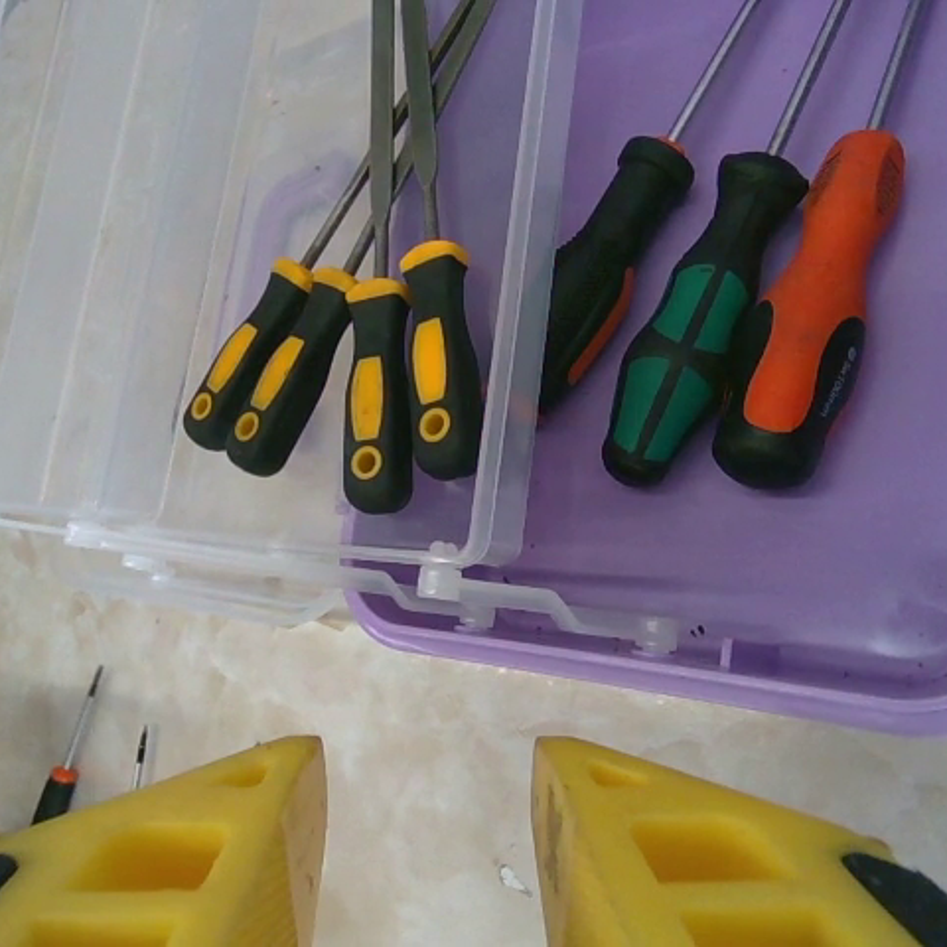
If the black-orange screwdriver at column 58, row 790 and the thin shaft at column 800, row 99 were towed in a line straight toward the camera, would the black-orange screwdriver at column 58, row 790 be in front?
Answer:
No
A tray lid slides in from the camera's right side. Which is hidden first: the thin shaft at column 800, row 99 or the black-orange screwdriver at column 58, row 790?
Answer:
The thin shaft
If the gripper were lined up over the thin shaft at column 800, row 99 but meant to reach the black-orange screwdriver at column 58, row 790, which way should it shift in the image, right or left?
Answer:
Left
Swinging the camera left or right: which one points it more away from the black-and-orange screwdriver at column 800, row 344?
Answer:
Left
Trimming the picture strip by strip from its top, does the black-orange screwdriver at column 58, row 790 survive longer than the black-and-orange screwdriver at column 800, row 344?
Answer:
Yes
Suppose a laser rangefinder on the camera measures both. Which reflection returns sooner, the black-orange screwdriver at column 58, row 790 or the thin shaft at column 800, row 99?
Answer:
The thin shaft
